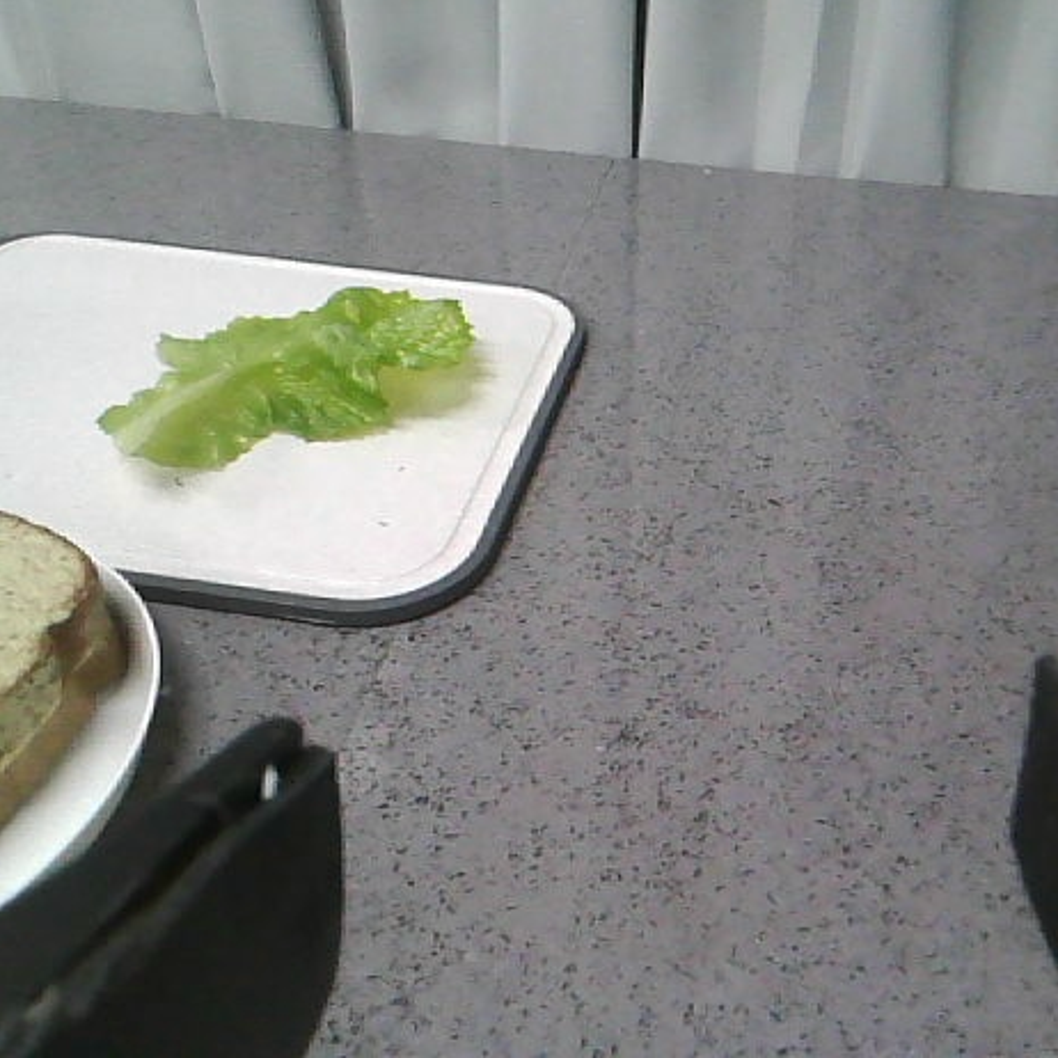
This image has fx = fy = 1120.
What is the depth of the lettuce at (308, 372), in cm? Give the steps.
Actual span: about 14.8 cm
Edge pixels: (102, 426), (470, 331)
Span in pixels = sqrt((470 - 102)^2 + (426 - 331)^2) = 380 px
Distance from the camera = focal length * actual span / span in pixels = 1120 * 14.8 / 380 = 43.6 cm
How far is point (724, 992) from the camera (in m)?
0.282
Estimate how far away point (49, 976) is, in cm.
7.0
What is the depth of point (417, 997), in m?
0.278
